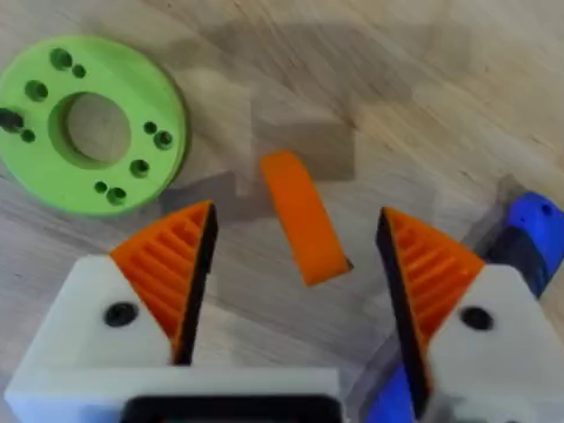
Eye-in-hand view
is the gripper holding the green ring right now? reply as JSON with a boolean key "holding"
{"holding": false}
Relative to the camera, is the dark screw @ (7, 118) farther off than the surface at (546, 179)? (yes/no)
no
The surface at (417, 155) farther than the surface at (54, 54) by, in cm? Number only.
5.9
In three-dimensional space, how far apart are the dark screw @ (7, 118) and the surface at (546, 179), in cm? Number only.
31.5
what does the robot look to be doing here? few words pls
Lining up to grasp an orange block
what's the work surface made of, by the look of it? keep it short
Wood, by the look of the grain
